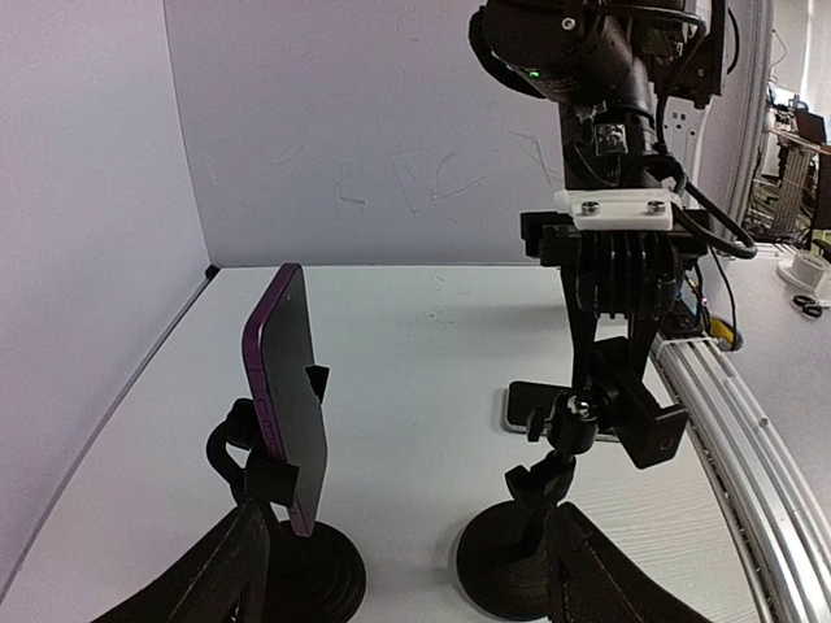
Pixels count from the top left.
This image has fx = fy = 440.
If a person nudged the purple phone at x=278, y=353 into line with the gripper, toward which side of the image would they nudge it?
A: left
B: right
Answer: B
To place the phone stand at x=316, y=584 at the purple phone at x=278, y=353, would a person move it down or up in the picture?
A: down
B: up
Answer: B
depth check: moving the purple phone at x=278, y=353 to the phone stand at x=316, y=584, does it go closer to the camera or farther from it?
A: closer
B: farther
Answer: B
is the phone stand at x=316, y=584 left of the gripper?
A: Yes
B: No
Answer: A
